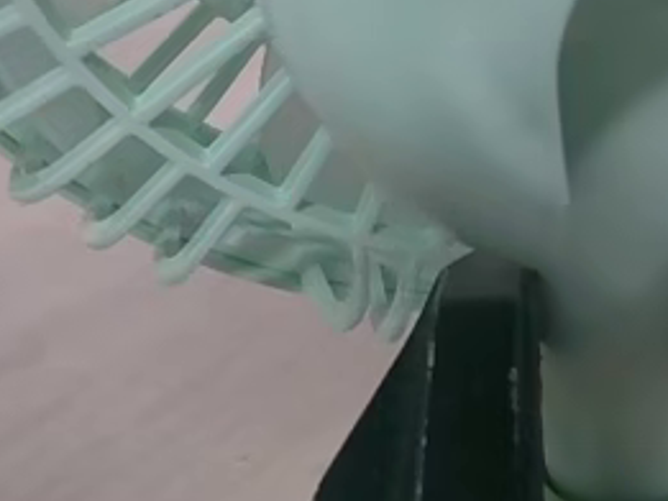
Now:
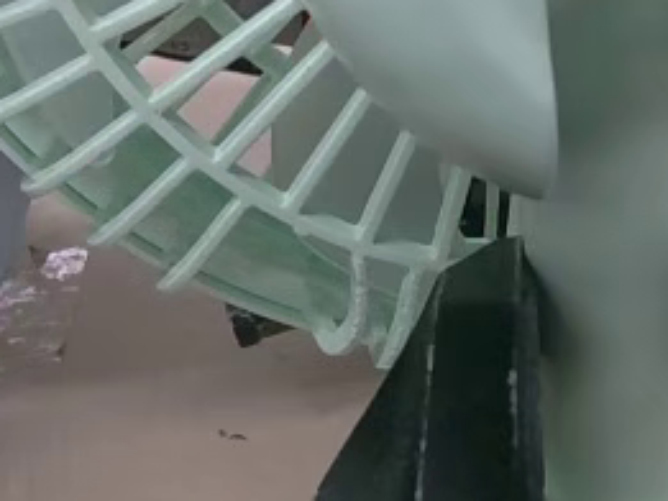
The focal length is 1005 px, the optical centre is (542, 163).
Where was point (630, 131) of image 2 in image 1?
moved
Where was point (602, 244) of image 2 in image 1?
moved
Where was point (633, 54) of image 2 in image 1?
moved
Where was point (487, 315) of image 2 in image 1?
on the gripper
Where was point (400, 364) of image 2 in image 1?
on the gripper
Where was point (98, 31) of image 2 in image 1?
moved
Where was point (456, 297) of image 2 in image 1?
on the gripper
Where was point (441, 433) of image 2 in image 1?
on the gripper
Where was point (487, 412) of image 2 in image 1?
on the gripper
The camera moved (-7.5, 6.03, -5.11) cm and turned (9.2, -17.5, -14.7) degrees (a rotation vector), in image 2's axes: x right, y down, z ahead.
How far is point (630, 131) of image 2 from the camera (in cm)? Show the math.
Match in image 1: it moved, so can't triangulate
Depth by eye: about 7.8 cm
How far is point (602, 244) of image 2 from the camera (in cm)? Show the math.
Match in image 1: it moved, so can't triangulate
Depth by eye: about 8.4 cm
